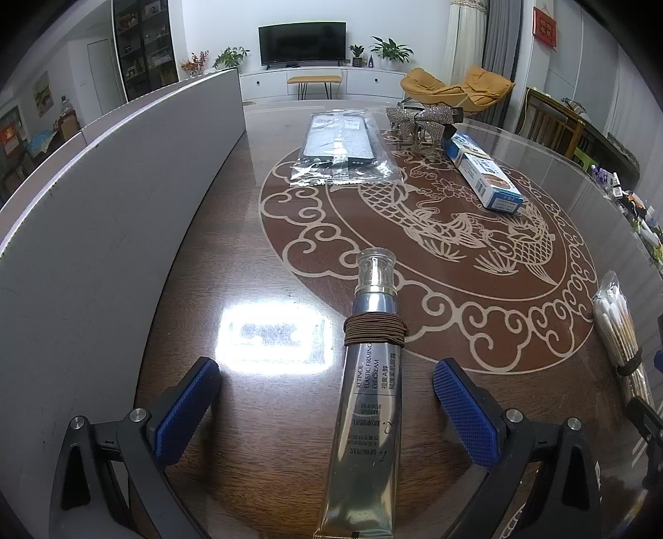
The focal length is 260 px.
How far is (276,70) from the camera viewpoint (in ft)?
6.554

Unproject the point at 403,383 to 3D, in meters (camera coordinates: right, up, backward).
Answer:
(0.037, -0.045, -0.108)

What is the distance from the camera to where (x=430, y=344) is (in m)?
0.119

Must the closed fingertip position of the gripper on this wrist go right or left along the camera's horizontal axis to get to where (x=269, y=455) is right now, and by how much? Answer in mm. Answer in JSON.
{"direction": "left", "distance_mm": 22}

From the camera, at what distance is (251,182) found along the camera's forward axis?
209mm

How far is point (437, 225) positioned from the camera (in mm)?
172

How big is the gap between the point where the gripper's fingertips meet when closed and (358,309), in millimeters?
34

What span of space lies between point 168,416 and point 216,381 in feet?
0.129

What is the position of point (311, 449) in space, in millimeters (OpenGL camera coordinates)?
(-5, -68, -91)

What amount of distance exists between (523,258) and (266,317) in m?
0.192

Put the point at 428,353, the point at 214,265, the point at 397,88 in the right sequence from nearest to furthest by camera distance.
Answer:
the point at 428,353 < the point at 214,265 < the point at 397,88

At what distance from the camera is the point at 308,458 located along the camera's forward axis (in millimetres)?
88

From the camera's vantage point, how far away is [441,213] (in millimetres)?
182

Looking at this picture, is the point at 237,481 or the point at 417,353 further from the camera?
the point at 417,353

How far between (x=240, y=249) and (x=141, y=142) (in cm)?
9.6

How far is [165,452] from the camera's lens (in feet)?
0.171

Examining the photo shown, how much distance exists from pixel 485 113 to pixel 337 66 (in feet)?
5.217

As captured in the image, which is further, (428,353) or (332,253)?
(332,253)

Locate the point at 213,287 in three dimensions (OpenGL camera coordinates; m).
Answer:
(-0.065, 0.000, -0.141)

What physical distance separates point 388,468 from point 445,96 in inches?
81.67

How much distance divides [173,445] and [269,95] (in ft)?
10.337

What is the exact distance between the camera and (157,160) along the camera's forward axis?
11.9 centimetres

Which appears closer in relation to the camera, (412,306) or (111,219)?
(111,219)

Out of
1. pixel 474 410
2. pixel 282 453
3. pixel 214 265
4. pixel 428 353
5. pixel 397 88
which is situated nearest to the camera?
pixel 474 410

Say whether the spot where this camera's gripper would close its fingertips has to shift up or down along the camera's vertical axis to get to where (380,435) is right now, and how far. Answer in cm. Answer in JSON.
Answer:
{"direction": "down", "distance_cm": 2.0}

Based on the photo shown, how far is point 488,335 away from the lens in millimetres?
119

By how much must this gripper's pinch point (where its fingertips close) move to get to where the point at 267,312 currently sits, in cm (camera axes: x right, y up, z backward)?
(-2.9, 2.1, 0.0)
